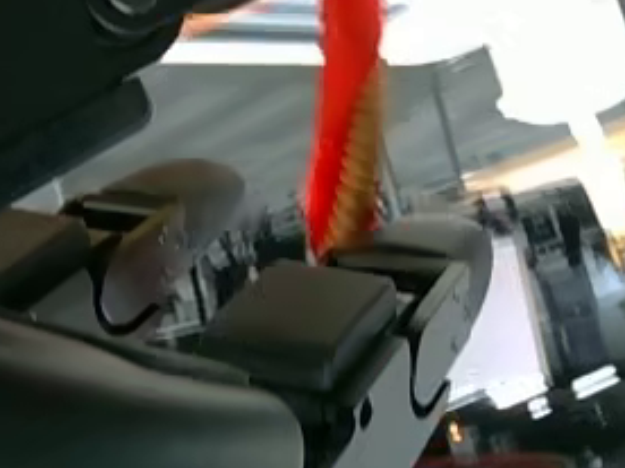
### Depth estimate for the spot at (528, 349), please.
1.52 m

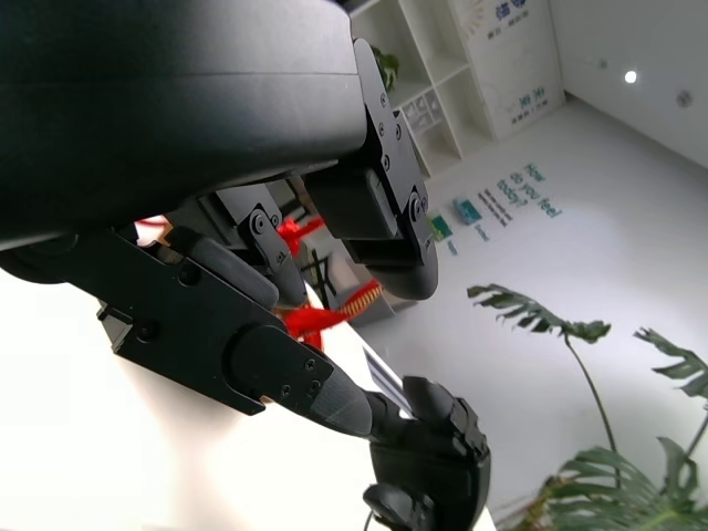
### Depth estimate for the spot at (647, 97), please.
3.02 m

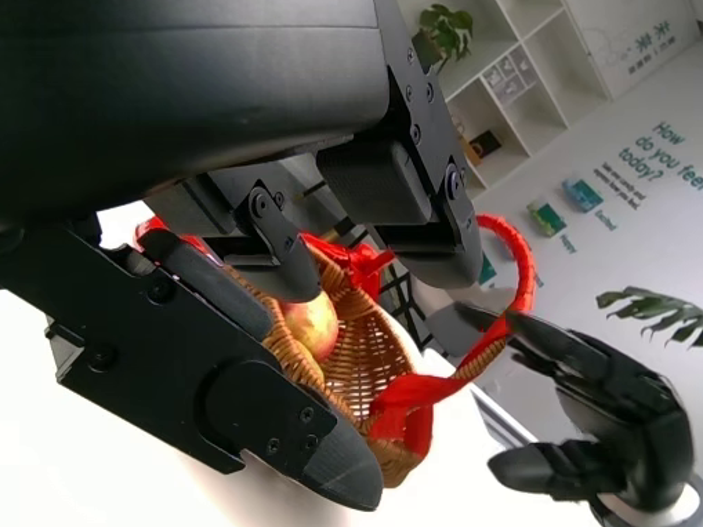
### Depth estimate for the basket at pixel (373, 362), please.
0.45 m

